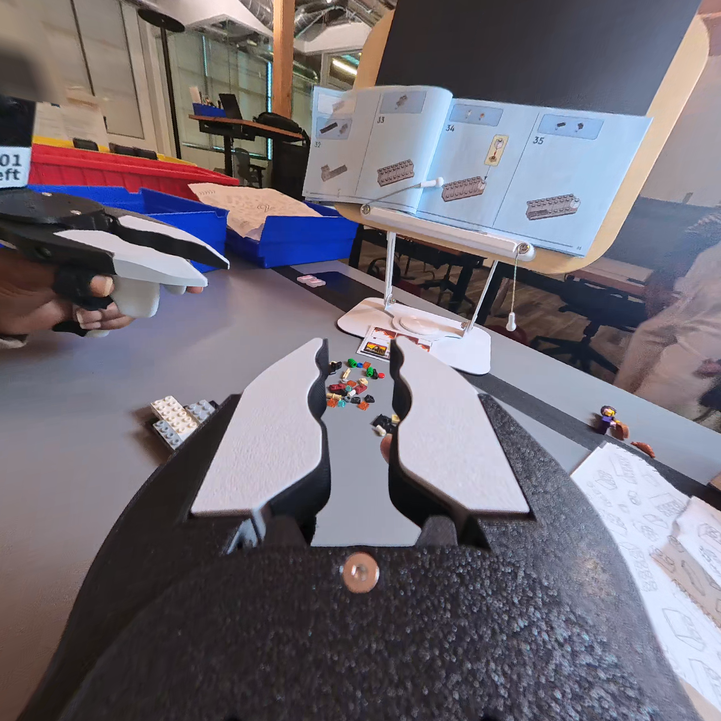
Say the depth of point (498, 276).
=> About 1.83m
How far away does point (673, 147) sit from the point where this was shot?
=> About 3.56m
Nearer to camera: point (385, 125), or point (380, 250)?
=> Point (385, 125)
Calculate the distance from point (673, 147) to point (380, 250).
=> About 3.62m
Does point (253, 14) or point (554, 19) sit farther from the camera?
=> Point (253, 14)
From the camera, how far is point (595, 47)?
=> About 0.29m
